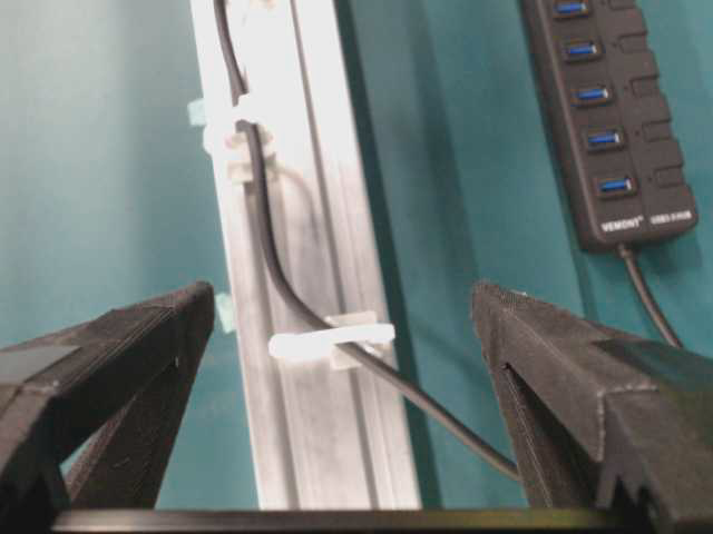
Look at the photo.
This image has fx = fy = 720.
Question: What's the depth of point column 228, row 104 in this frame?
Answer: I'd say 30.1 centimetres.

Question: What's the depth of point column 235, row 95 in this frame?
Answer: I'd say 29.9 centimetres.

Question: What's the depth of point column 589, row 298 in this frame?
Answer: I'd say 30.9 centimetres.

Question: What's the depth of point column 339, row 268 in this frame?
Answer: I'd say 28.7 centimetres.

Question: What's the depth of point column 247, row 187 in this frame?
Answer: I'd say 29.3 centimetres.

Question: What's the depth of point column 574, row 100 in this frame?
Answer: I'd say 31.2 centimetres.

